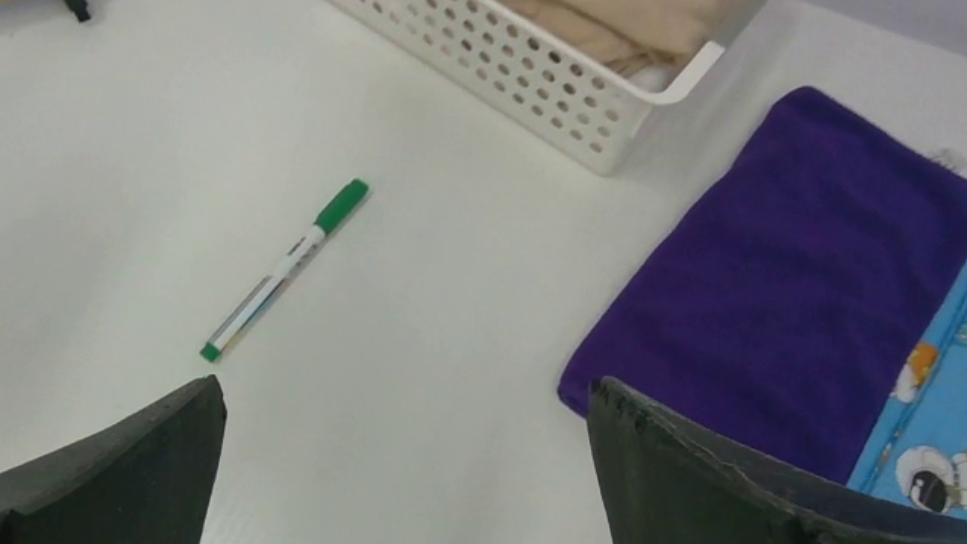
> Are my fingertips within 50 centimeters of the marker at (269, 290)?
yes
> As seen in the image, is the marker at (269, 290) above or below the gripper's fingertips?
above
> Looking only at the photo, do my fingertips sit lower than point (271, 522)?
no
